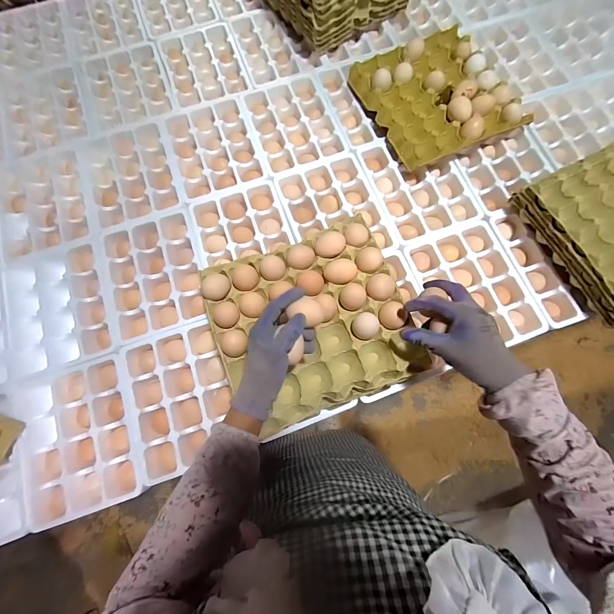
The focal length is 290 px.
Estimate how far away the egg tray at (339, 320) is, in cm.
46.5
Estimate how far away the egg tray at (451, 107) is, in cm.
62.4
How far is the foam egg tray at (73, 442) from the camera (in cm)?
51.5
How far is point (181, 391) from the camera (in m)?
0.503
